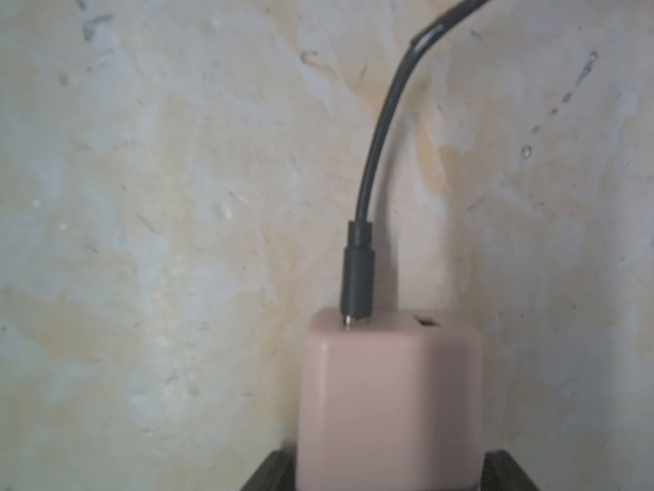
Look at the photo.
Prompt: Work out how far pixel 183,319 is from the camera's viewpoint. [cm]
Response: 9.7 centimeters from the camera.

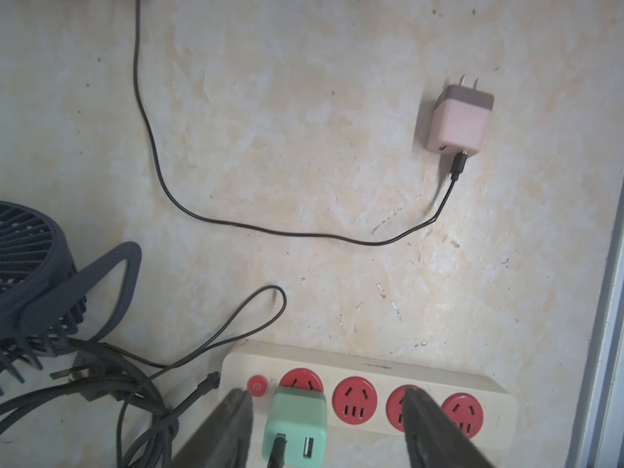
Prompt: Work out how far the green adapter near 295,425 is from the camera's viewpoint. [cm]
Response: 16.0 centimeters from the camera.

